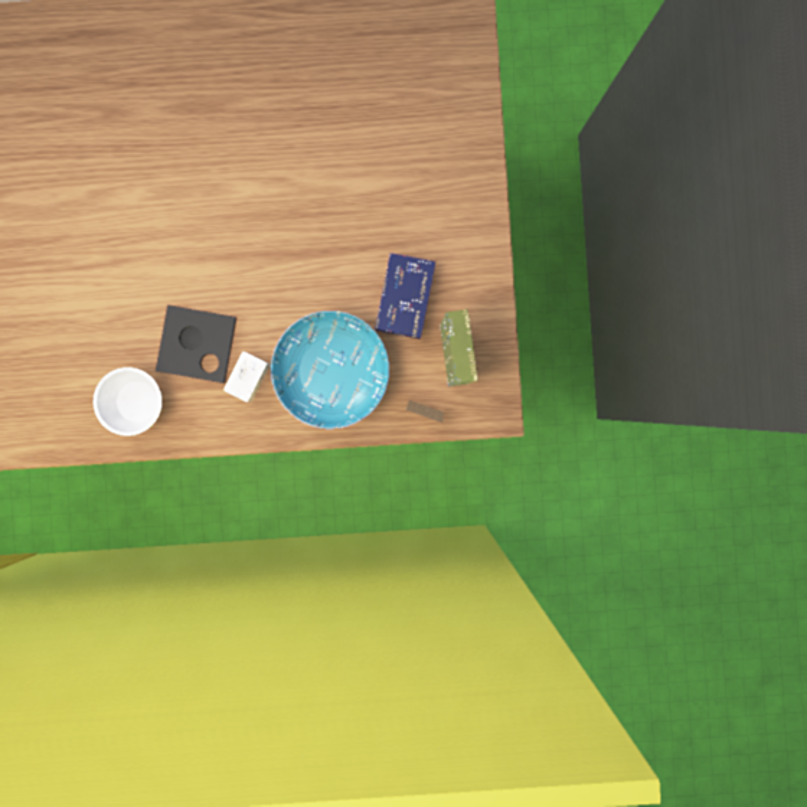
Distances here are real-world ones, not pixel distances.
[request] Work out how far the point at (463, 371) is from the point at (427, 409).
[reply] 137 millimeters
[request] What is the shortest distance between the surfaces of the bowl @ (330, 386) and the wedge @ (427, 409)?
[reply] 41 millimeters
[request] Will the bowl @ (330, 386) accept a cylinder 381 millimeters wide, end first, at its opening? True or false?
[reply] false
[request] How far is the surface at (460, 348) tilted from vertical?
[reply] 89°
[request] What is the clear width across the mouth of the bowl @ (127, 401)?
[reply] 96 millimeters
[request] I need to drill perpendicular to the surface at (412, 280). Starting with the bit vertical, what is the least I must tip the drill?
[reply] 0°
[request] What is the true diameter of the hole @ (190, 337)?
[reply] 38 millimeters
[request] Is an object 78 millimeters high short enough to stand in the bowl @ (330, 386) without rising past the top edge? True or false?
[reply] false
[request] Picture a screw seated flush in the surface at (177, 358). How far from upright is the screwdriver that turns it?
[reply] 0°
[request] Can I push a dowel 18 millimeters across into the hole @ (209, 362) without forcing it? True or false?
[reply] true
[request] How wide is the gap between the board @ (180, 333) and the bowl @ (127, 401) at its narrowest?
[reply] 17 millimeters
